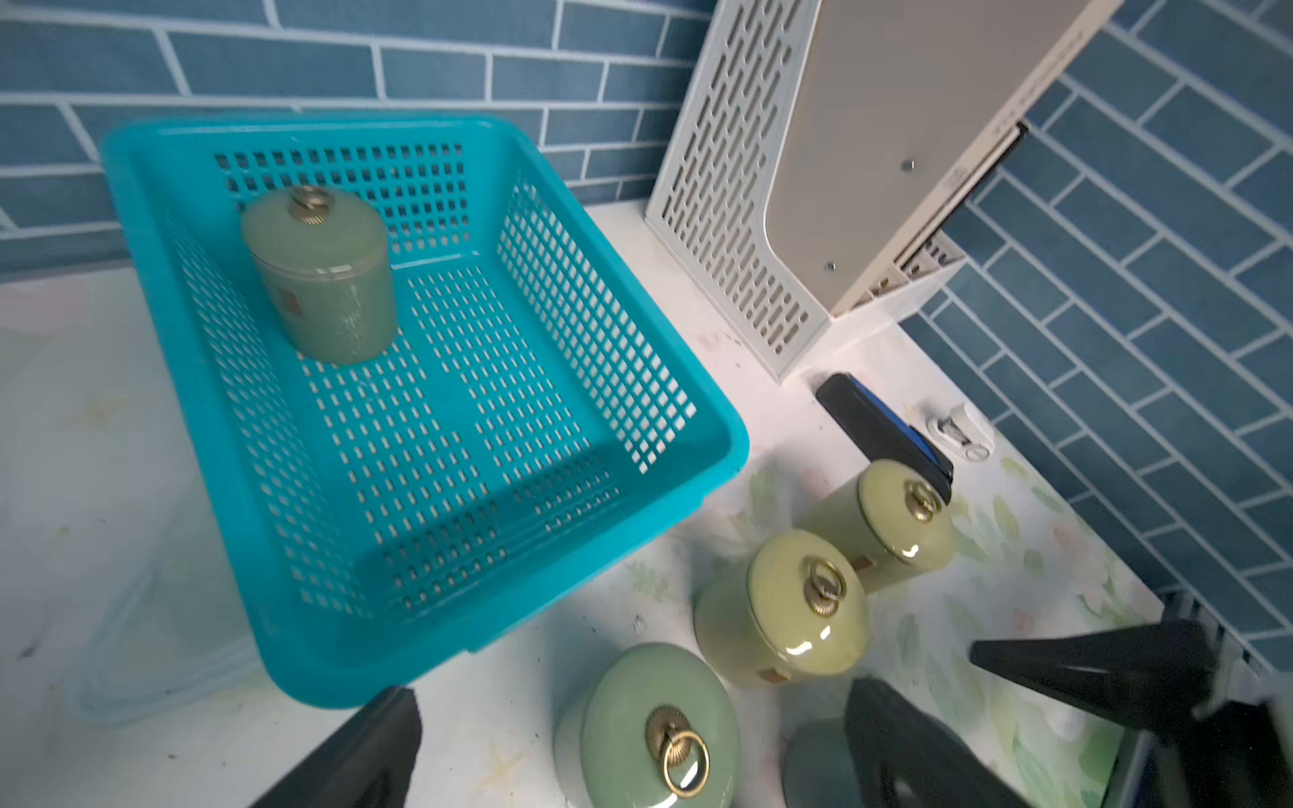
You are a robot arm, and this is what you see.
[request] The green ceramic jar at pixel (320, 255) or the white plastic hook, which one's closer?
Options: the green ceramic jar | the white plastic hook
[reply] the green ceramic jar
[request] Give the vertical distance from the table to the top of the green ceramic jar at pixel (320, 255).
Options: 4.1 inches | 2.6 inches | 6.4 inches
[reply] 4.1 inches
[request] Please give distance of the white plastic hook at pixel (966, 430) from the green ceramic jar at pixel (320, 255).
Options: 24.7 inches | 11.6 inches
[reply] 24.7 inches
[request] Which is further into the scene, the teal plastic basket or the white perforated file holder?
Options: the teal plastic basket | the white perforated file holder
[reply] the white perforated file holder
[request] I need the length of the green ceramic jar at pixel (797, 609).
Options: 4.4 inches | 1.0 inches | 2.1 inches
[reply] 4.4 inches
